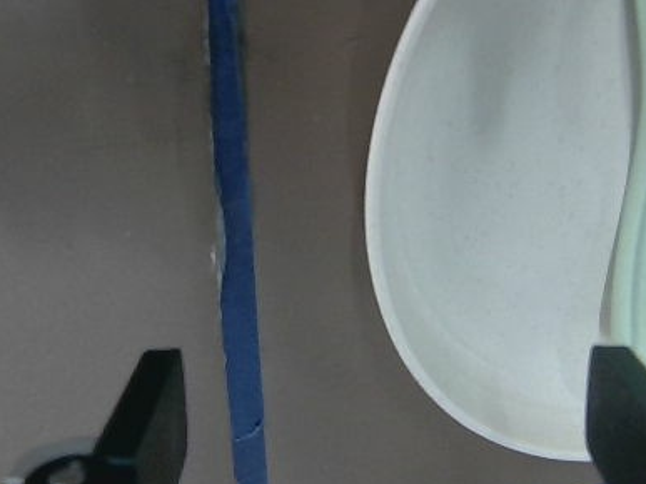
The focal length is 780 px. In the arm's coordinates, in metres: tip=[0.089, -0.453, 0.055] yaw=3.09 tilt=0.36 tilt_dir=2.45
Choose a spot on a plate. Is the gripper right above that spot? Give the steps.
Plate: at (504, 126)
Spot straight below the gripper: (313, 242)
Error right in the image ≈ 0.056 m
Error up in the image ≈ 0.027 m
Image right, in the arm's axes = (cos(yaw), sin(yaw)) = (cos(3.09), sin(3.09)) = (-0.999, 0.052)
Image up, in the arm's axes = (-sin(yaw), cos(yaw)) = (-0.052, -0.999)
Move = error right × image right + error up × image up = 0.056 × (-0.999, 0.052) + 0.027 × (-0.052, -0.999) = (-0.057, -0.024) m
Target = tip + move = (0.089, -0.453) + (-0.057, -0.024) = (0.032, -0.477) m
Length of the move = √((-0.057)² + (-0.024)²) = 0.062 m
Lined up (within 0.02 m)? 0.062 ≥ 0.02, so no
